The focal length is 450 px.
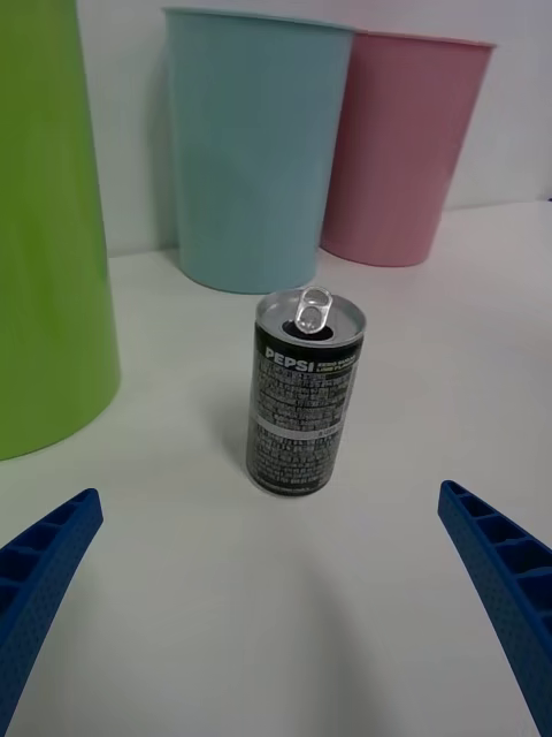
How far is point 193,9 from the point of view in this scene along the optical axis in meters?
0.326

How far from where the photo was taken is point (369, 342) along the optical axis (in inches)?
15.29

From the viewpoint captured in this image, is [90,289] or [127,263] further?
[127,263]

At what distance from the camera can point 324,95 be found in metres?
0.363

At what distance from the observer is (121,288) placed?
1.449 ft

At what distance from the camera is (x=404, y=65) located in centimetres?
41.4

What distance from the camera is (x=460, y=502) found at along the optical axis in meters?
0.137

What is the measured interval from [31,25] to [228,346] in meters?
0.235

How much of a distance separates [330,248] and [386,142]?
133mm

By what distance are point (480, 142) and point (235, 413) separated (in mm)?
651

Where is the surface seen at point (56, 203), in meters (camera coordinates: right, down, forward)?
(-0.100, -0.077, 0.207)

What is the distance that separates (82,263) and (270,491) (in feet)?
0.519

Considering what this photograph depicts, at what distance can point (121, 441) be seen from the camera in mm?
272

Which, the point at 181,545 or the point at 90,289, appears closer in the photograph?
the point at 181,545

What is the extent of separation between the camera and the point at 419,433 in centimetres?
29.8

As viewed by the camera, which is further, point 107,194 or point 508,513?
point 107,194

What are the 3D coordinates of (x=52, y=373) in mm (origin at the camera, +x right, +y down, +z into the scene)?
(-120, 1, 244)

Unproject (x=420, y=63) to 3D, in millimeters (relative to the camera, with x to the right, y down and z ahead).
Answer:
(134, -281, 410)

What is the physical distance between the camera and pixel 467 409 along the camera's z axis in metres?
0.322

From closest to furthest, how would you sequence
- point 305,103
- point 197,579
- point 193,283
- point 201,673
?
point 201,673 → point 197,579 → point 305,103 → point 193,283

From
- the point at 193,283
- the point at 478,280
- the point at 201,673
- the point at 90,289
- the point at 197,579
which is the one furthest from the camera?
the point at 478,280

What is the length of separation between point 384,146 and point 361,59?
0.081 metres

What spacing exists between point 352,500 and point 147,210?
39.6 centimetres
